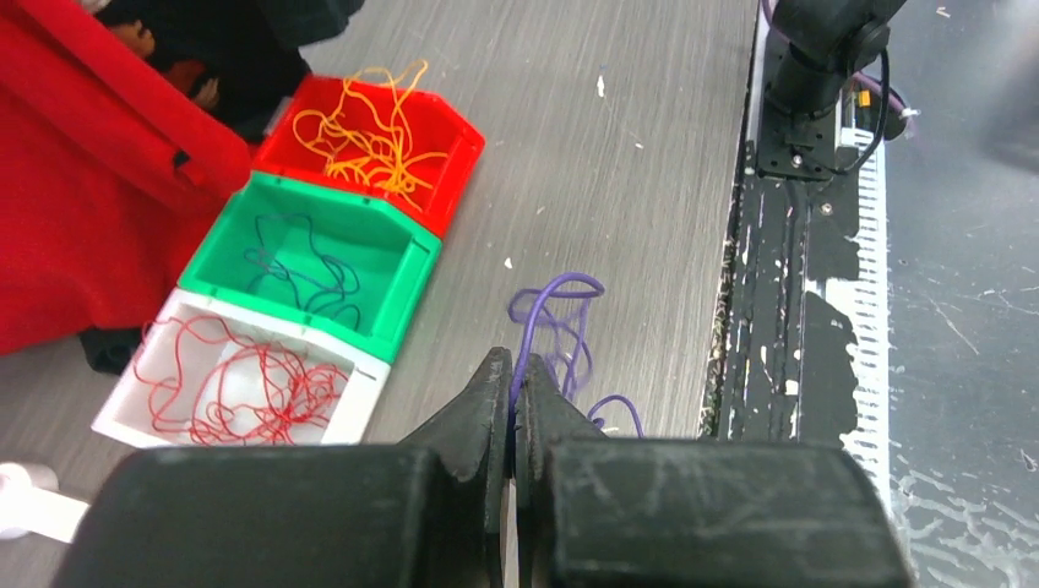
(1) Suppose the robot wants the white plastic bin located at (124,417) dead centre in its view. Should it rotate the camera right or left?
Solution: Left
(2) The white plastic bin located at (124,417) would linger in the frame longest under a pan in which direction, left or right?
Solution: Left
